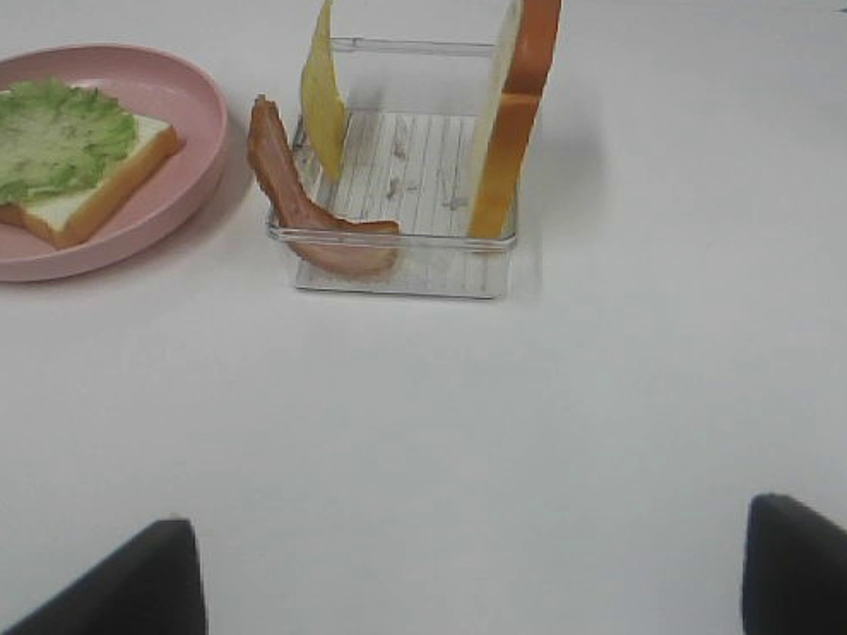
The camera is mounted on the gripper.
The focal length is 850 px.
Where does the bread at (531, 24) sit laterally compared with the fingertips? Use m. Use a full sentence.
Relative to the jaws, the side-to-side position of the bread at (531, 24) is 0.042m to the right.
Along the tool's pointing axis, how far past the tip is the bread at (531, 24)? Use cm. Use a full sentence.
The axial distance from the jaws to the bread at (531, 24) is 35.2cm.
